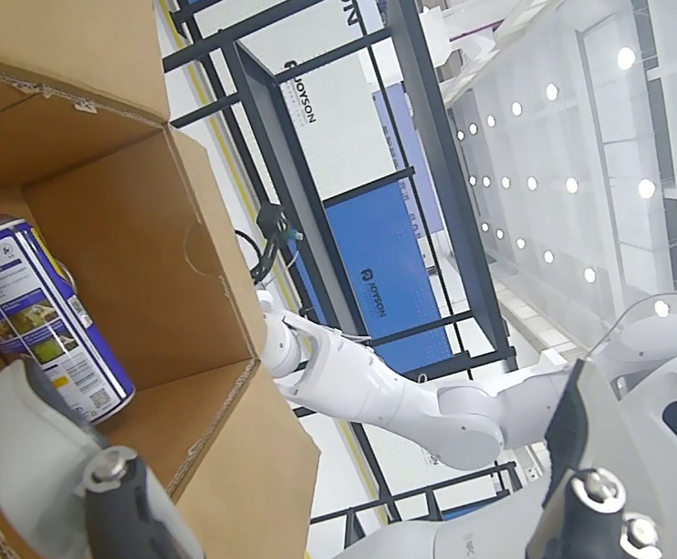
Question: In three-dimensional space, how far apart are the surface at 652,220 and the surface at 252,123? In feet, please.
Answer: 19

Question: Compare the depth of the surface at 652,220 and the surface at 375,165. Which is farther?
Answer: surface at 652,220

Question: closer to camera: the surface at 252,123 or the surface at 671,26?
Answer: surface at 252,123

